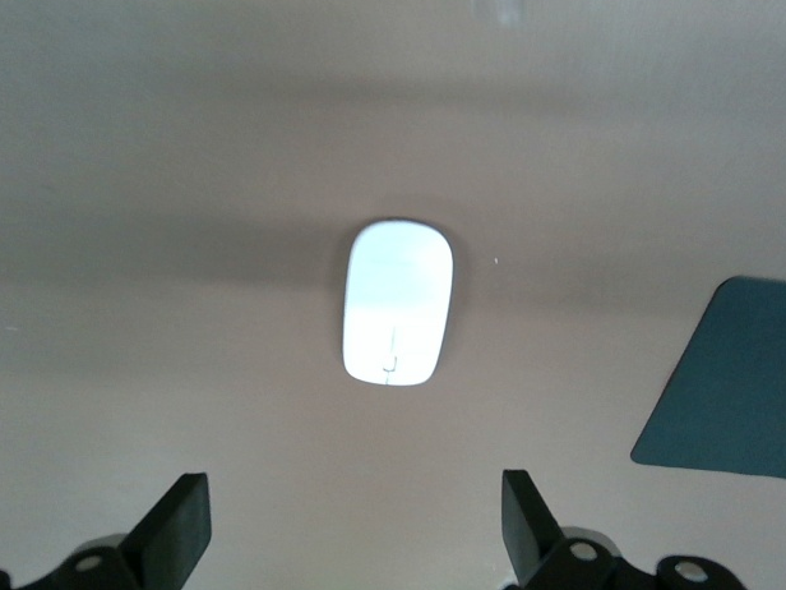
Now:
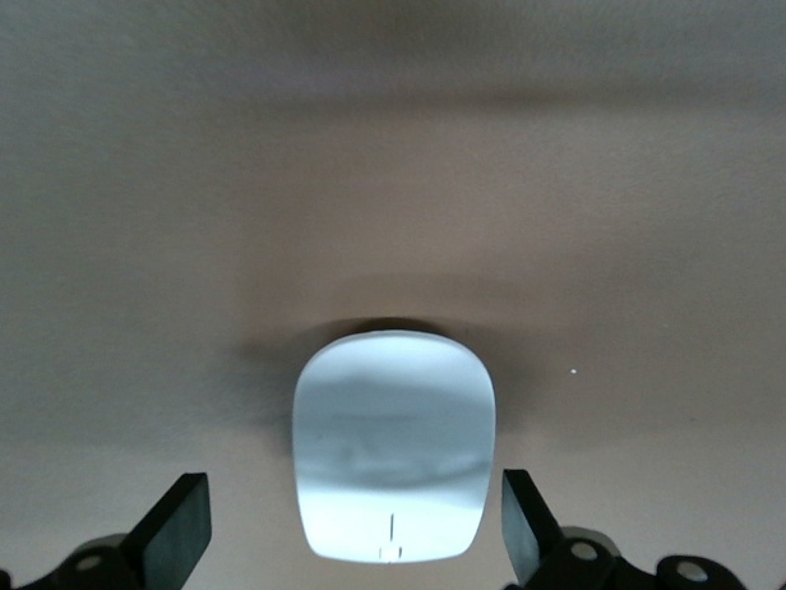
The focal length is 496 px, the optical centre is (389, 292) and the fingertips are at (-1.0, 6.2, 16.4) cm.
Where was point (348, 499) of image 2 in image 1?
[372, 314]
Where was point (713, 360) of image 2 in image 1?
[572, 262]
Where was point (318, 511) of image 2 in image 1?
[355, 322]
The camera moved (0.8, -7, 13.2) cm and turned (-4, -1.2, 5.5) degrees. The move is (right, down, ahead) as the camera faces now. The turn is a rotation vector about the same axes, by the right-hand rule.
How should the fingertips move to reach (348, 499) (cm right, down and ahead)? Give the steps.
In image 1: (372, 314)
Lens distortion: small
Without the rotation = (372, 314) rotated by (4, 1.2, -5.5) degrees = (383, 280)
Parallax in y = 280 - 499 = -219 px
Pixels from centre = 280 - 292 = -12 px
Depth = (focal length · move down - pixels from centre · move ahead) / parallax = (496 · (-7) - (-12) · 13.2) / (-219) = (-3472 - (-158.4)) / (-219) = -3313.6 / (-219) = 15.1 cm
Right of the camera = (x - centre x) · depth / focal length = (348 - 389) · 15.1 / 496 = -1.2 cm
Down from the camera = (y - centre y) · depth / focal length = (499 - 292) · 15.1 / 496 = 6.3 cm
From the fingertips = (right, down, depth) - fingertips = (-1.2, 6.3, 15.1) - (-1.0, 6.2, 16.4) = (-0.2, 0.1, -1.3) cm
Between the fingers? yes
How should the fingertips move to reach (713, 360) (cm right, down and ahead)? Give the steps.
In image 1: (572, 262)
Lens distortion: small
Without the rotation = (572, 262) rotated by (4, 1.2, -5.5) degrees = (580, 208)
Parallax in y = 208 - 360 = -152 px
Pixels from centre = 208 - 292 = -84 px
Depth = (focal length · move down - pixels from centre · move ahead) / parallax = (496 · (-7) - (-84) · 13.2) / (-152) = (-3472 - (-1108.8)) / (-152) = -2363.2 / (-152) = 15.5 cm
Right of the camera ≈ 10.3 cm
Down from the camera ≈ 2.1 cm
From the fingertips = (right, down, depth) - fingertips = (10.3, 2.1, 15.5) - (-1.0, 6.2, 16.4) = (11.3, -4.1, -0.9) cm
Between the fingers? no
